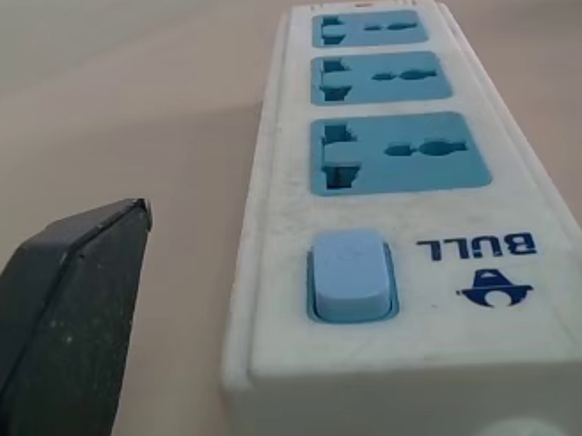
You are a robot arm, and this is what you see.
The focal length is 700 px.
Do you know how wide the pale blue switch is, in centimeters? Tell me briefly.

The pale blue switch measures 1.1cm across.

